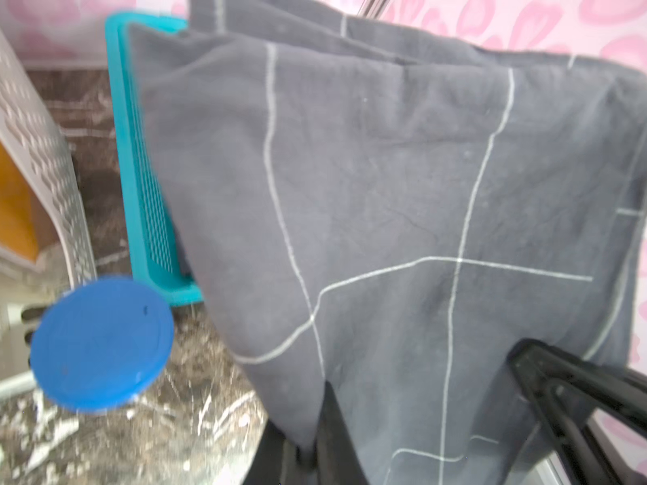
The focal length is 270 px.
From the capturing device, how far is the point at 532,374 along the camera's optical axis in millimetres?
128

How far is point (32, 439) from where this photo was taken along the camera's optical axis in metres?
0.250

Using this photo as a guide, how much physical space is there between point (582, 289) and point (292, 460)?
0.435ft

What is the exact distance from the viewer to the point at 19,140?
199 millimetres

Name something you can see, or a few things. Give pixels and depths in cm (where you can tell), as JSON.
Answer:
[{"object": "blue-lidded jar", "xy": [101, 344], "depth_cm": 13.9}, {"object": "pillowcase", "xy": [387, 189], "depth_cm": 10.0}, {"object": "basket", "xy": [144, 167]}]

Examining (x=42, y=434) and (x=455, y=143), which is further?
(x=42, y=434)

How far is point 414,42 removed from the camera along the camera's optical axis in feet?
0.315

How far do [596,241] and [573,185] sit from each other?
0.024 meters

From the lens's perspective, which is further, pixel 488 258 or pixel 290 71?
pixel 488 258

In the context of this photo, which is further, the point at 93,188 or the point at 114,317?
the point at 93,188

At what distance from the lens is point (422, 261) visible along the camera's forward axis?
11.6 cm

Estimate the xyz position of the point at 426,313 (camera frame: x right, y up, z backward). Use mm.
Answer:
(45, -30, -125)

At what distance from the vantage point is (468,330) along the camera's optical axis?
0.130 metres

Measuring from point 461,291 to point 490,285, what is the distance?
1.3 centimetres

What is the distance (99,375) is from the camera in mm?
134

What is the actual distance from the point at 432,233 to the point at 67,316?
18.8 cm

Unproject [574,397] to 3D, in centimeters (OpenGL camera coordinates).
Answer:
(10.5, -6.1, -12.2)

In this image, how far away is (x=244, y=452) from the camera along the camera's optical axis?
32.5 centimetres
